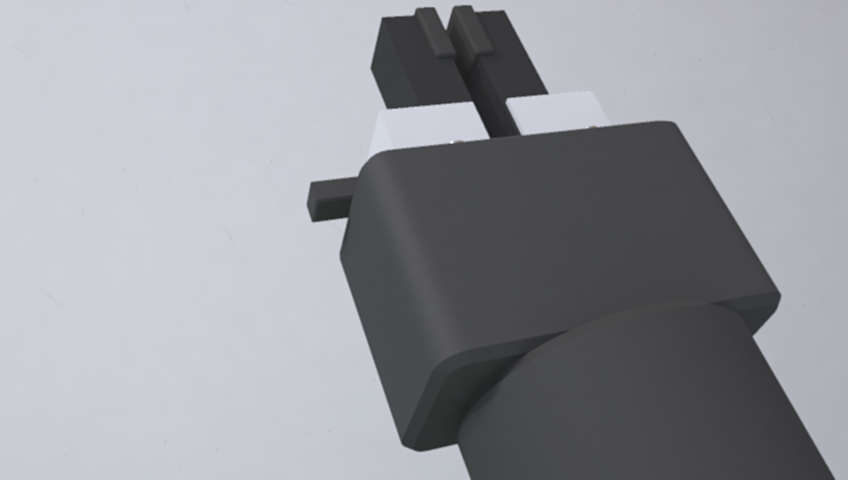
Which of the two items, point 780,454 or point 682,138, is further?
point 682,138

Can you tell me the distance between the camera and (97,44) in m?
1.43

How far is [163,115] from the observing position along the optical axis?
138.4 cm

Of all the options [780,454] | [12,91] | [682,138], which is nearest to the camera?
[780,454]

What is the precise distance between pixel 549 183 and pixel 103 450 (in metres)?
1.11

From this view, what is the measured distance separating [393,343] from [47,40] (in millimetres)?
1387

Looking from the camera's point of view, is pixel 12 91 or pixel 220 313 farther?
pixel 12 91

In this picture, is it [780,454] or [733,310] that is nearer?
[780,454]

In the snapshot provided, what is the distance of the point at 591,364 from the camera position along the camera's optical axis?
0.17m

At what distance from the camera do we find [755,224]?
1.32 m

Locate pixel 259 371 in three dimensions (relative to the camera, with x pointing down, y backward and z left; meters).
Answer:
(0.168, -1.240, 0.211)

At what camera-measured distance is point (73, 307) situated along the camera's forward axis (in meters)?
1.27

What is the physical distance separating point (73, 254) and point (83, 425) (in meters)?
0.23

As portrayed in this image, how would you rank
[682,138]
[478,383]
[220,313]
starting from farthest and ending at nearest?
[220,313] > [682,138] > [478,383]

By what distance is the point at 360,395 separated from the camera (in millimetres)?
1229

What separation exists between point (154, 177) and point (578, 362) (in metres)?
1.24

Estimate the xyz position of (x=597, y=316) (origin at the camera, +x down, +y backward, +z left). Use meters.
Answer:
(0.015, -0.187, -0.034)

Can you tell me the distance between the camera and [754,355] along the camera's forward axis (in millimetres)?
182

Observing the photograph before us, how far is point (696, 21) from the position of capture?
1450mm

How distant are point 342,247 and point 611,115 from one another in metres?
1.21

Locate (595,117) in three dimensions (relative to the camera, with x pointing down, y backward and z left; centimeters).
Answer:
(-3.0, -23.8, -4.2)

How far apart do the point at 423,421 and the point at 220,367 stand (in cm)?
108.8

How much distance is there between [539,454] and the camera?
6.75 inches
